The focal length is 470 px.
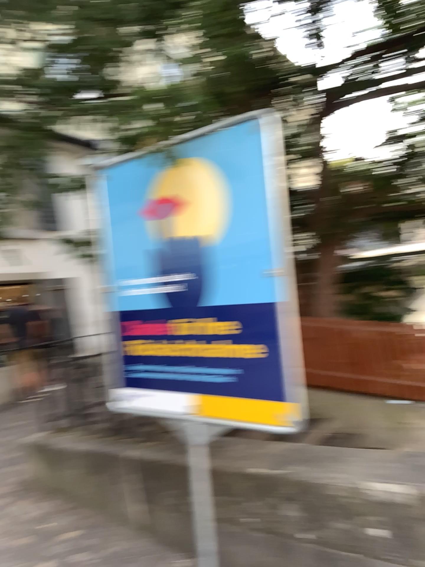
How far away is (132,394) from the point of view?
2.38 metres

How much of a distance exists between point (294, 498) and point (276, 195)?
1543mm

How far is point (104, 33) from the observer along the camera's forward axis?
3.04 metres

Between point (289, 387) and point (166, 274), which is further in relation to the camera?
point (166, 274)

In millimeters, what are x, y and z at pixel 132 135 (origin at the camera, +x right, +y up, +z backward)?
(-414, 755, -2436)

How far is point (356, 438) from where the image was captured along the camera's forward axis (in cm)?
260

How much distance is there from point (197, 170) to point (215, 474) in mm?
1736

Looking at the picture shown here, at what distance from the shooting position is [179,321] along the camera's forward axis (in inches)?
85.6

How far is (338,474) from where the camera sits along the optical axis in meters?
2.24

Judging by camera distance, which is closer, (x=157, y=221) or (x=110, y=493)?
(x=157, y=221)

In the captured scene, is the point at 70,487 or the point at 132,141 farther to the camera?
the point at 70,487

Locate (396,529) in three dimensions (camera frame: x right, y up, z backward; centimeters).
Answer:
(79, -107, -204)

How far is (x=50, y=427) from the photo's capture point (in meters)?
4.22

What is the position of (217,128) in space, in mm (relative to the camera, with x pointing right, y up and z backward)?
(15, 629, -1942)

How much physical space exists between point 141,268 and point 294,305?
822 millimetres

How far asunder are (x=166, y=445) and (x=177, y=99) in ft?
7.39

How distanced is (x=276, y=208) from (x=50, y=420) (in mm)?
3307

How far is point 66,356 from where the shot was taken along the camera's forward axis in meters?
4.14

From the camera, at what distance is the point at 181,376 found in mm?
2182

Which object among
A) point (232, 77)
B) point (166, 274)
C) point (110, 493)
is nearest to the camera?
point (232, 77)

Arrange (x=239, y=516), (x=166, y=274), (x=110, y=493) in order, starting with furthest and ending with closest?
(x=110, y=493)
(x=239, y=516)
(x=166, y=274)

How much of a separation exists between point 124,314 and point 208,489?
120 cm

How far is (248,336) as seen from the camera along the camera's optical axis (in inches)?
76.6
